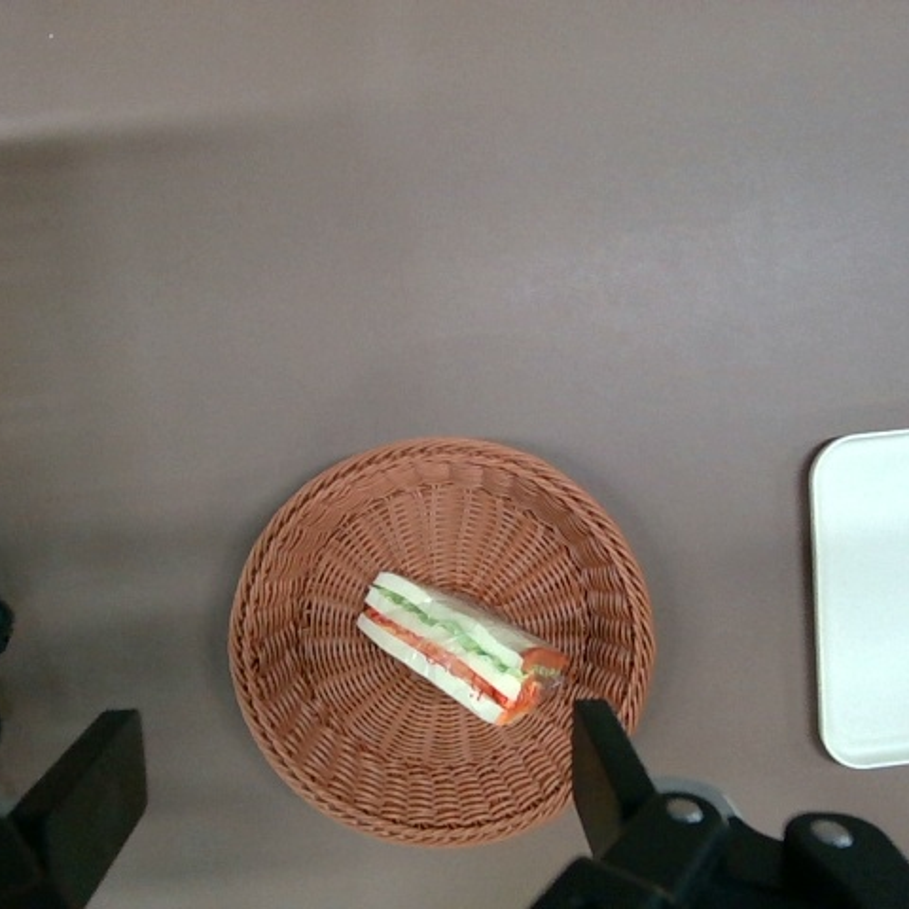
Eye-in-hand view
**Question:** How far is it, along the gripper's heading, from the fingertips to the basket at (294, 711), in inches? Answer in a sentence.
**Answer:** Along where the gripper points, the separation between its tips and the basket at (294, 711) is 14 in.

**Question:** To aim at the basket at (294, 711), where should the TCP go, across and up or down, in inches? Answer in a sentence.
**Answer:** The sideways and vertical offset from the gripper's axis to the basket at (294, 711) is 4 in to the left and 7 in down.

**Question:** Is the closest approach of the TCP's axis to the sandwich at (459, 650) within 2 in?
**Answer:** no

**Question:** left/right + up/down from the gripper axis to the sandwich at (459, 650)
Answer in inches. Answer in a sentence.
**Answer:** The in-plane displacement from the gripper axis to the sandwich at (459, 650) amounts to 1 in to the right and 4 in down.

